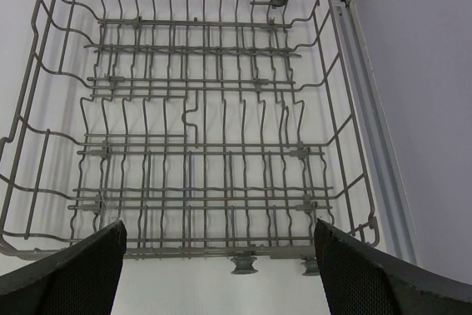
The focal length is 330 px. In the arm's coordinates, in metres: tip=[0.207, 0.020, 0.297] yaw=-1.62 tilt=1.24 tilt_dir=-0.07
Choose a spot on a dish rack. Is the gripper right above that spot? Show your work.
Dish rack: at (185, 111)
Going straight down, the gripper lands at: (208, 280)
Offset right in the image ≈ -0.038 m
Offset up in the image ≈ 0.250 m
Image right, in the arm's axes = (cos(yaw), sin(yaw)) = (cos(-1.62), sin(-1.62)) = (-0.049, -0.999)
Image up, in the arm's axes = (-sin(yaw), cos(yaw)) = (0.999, -0.049)
Move = offset right · image right + offset up · image up = -0.038 · (-0.049, -0.999) + 0.250 · (0.999, -0.049) = (0.252, 0.026) m
New position = tip + move = (0.207, 0.020) + (0.252, 0.026) = (0.459, 0.046) m
Distance to move = √(0.252² + 0.026²) = 0.253 m
Lined up (within 0.02 m)? 0.253 ≥ 0.02, so no
